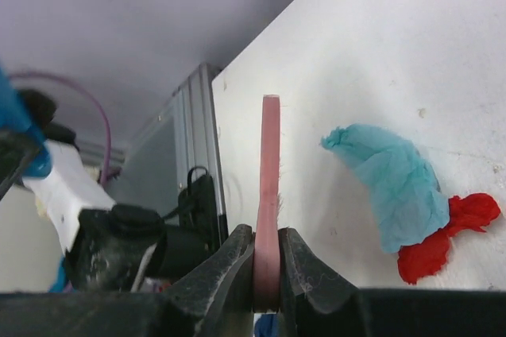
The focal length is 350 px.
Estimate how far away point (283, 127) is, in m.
0.377
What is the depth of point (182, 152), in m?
0.517
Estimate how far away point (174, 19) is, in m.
0.462
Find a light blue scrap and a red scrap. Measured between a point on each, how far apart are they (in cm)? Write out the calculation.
Light blue scrap: pixel (399, 187), depth: about 25.2 cm
Red scrap: pixel (447, 234), depth: about 22.2 cm
Gap in the image plane: about 3.7 cm
Depth gap = 25.2 - 22.2 = 3.0 cm
Total distance = sqrt(gap in the image plane^2 + depth gap^2) = sqrt(3.7^2 + 3.0^2) = 4.8 cm
